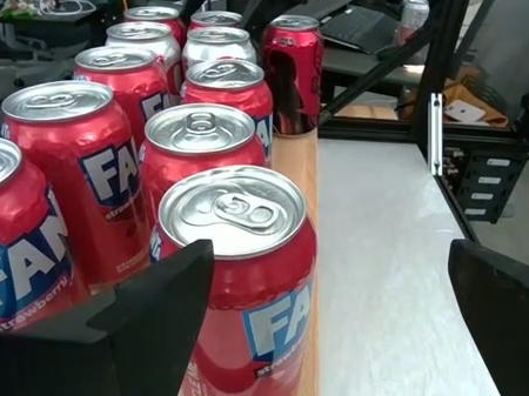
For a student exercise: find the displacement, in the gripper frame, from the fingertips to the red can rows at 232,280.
3.0 centimeters to the left; 1.6 centimeters down; 1.1 centimeters forward.
